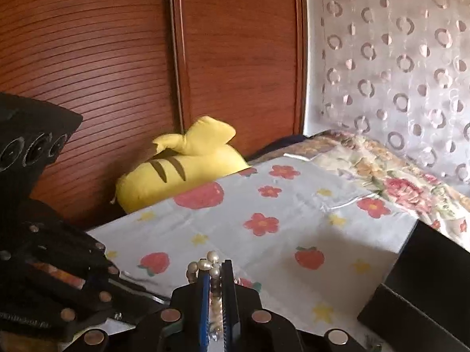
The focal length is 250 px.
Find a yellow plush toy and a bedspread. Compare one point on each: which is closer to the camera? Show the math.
Yellow plush toy: at (206, 158), depth: about 68.6 cm
Bedspread: at (315, 239), depth: about 28.0 cm
Comparison: 28.0 < 68.6
Closer to the camera: bedspread
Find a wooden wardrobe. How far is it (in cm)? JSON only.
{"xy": [144, 36], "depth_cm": 61.6}
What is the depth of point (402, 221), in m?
0.287
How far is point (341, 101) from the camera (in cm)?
178.5
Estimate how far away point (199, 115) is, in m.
0.856
